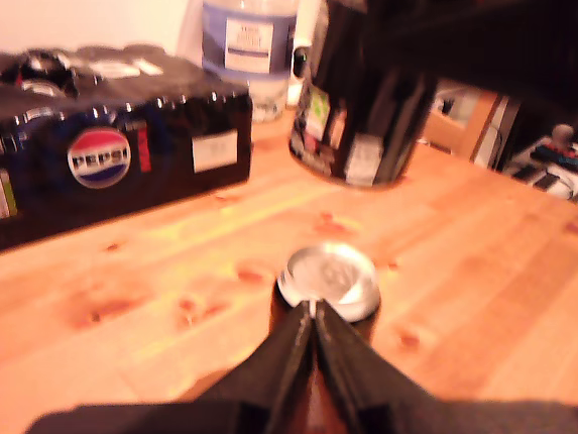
Give the depth of the spot at (371, 226) relative to the camera. No need to be exact.
About 0.53 meters from the camera.
What is the true 3D distance from the spot at (29, 29) to the spot at (371, 226)? No need to be exact.
Just about 0.51 meters.
What's the camera's distance to the spot at (247, 154)? No need to be exact.
Roughly 0.57 meters from the viewpoint.
How far off is the spot at (29, 29) from whoever took this picture? No need to be exact.
Roughly 0.60 meters.
how much deeper in the frame is the spot at (116, 76) than the spot at (490, 374)
No need to be exact.
That's about 0.16 meters.
